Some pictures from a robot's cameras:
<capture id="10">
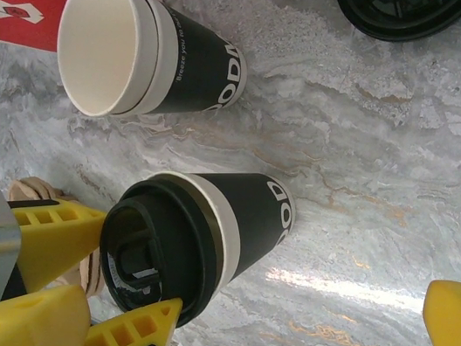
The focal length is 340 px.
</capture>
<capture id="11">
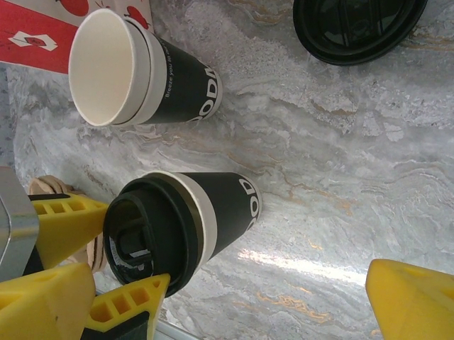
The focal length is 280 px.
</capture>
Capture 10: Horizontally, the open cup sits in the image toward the left.
